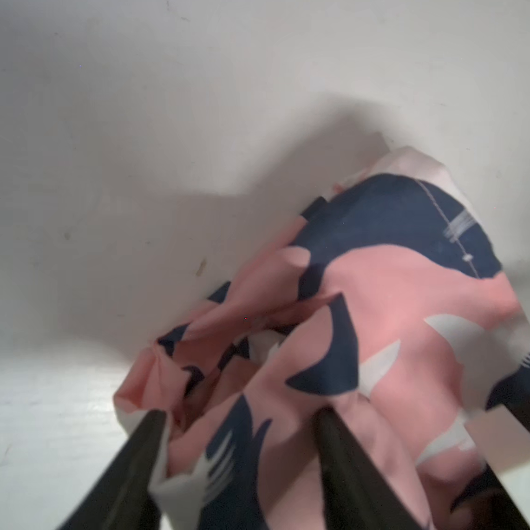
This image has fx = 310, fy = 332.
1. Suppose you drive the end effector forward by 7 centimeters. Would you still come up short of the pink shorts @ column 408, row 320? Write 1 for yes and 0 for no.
0
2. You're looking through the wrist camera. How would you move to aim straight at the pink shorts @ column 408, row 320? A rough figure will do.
7 centimeters to the right and 0 centimeters up
